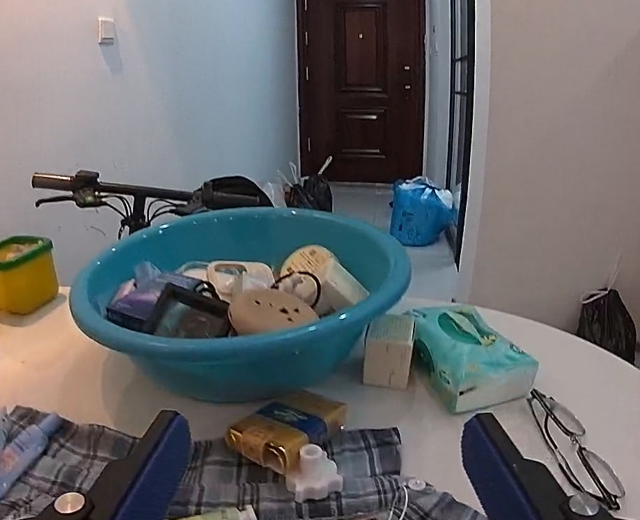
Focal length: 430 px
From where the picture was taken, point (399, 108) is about 388 centimeters away.
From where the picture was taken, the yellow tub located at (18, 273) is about 49 centimeters away.
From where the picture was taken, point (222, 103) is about 225 centimeters away.
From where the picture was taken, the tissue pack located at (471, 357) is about 35 centimeters away.
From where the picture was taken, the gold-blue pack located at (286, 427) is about 29 centimeters away.
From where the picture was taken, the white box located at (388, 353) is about 37 centimeters away.
